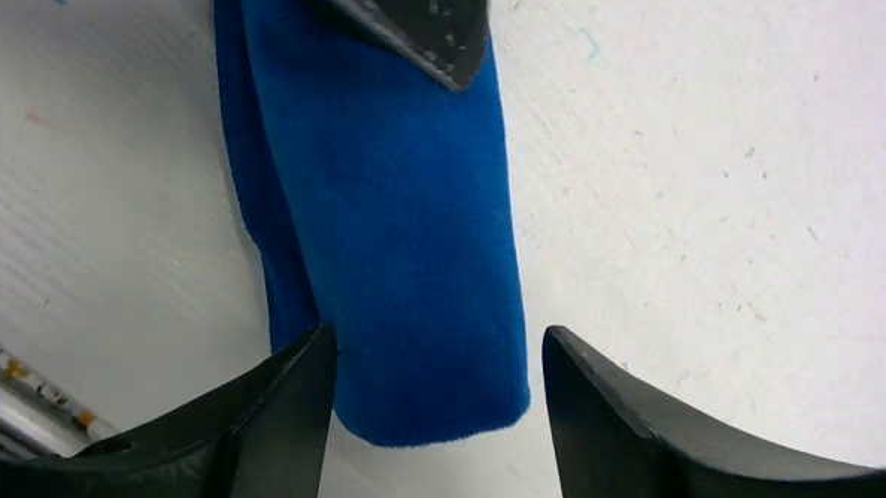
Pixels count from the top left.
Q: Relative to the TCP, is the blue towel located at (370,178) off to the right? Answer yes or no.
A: No.
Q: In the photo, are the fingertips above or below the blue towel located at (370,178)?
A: Below.
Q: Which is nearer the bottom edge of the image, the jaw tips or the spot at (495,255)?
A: The jaw tips.
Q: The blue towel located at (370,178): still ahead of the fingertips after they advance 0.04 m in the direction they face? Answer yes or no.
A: No.
